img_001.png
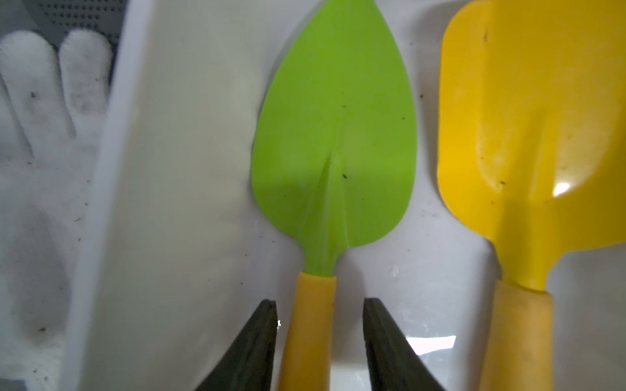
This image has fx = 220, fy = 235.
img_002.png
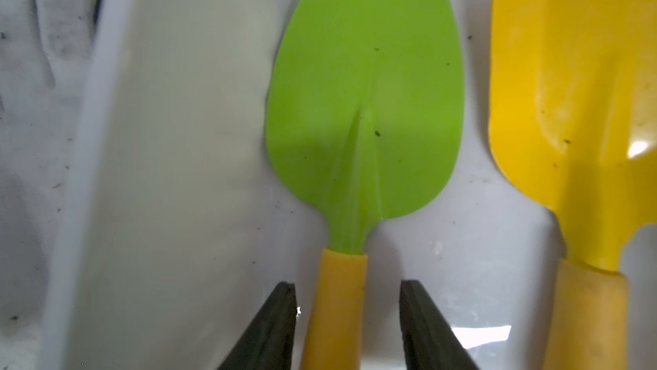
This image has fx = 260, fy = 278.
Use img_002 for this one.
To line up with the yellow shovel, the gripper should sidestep right.
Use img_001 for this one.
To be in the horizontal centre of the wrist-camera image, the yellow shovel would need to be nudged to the left.
